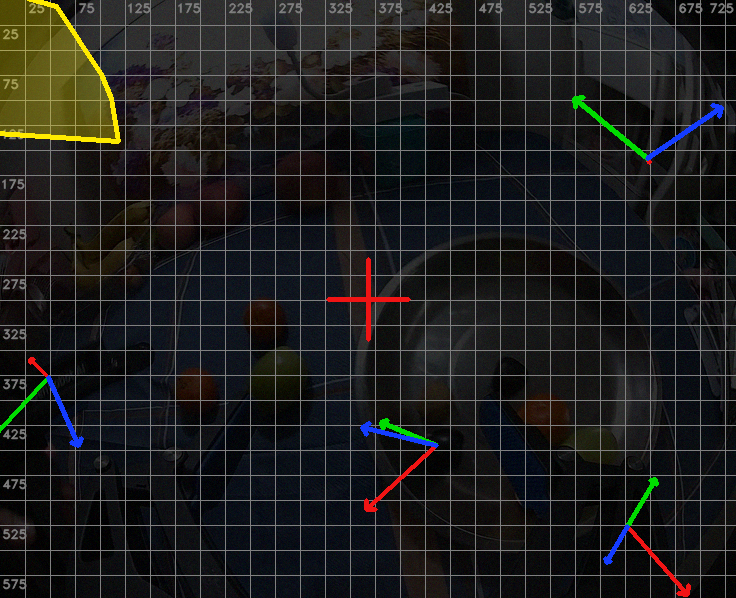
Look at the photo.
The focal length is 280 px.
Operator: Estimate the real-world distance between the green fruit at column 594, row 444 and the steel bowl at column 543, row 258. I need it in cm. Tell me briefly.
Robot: roughly 15.7 centimetres
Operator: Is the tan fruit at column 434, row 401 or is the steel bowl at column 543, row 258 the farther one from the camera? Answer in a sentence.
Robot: My answer is the steel bowl.
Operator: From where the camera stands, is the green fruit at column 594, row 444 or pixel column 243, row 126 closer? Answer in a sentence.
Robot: The green fruit at column 594, row 444 is the nearer one.
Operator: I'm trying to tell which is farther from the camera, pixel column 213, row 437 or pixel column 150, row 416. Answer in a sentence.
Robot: Pixel column 150, row 416, it's more distant.
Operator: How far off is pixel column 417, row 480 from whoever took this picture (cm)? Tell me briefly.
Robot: Around 14.3 centimetres.
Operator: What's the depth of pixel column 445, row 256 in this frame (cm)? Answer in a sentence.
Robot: Pixel column 445, row 256 sits about 21.4 centimetres away.
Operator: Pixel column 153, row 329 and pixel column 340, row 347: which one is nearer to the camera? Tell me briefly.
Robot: Pixel column 340, row 347, it seems.
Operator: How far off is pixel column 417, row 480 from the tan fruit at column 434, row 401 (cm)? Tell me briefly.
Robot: 4.9 centimetres or so.
